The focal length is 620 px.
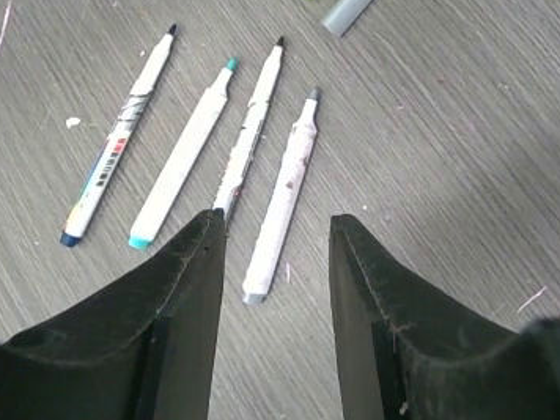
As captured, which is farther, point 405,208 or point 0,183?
point 0,183

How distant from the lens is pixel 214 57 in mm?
324

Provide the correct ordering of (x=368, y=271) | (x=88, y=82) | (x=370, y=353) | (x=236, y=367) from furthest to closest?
(x=88, y=82)
(x=236, y=367)
(x=368, y=271)
(x=370, y=353)

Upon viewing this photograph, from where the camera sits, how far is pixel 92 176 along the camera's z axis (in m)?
0.34

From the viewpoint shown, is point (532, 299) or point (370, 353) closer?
point (370, 353)

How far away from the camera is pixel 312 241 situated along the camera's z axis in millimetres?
310

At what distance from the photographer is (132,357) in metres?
0.07

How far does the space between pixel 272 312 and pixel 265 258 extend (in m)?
0.03

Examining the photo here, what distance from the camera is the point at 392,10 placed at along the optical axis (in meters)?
0.30

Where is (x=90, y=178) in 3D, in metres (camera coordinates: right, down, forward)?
(-0.103, -0.017, 0.336)

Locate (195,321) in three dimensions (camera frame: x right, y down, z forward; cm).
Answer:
(-1.4, 1.8, 10.3)

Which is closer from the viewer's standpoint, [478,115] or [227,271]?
[478,115]

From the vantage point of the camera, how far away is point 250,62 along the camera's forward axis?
318 mm

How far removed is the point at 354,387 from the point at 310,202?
0.22 m

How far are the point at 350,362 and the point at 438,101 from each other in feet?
0.70

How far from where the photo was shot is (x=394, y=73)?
296mm

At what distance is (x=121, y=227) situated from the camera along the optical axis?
34.1 centimetres

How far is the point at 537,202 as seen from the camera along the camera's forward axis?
27.8 cm

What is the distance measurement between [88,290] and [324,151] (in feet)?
0.50

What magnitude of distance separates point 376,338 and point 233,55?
0.27 metres

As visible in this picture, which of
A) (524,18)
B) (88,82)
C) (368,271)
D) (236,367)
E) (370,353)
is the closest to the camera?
(370,353)

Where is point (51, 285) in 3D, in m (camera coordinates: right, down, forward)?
(-0.130, 0.042, 0.355)
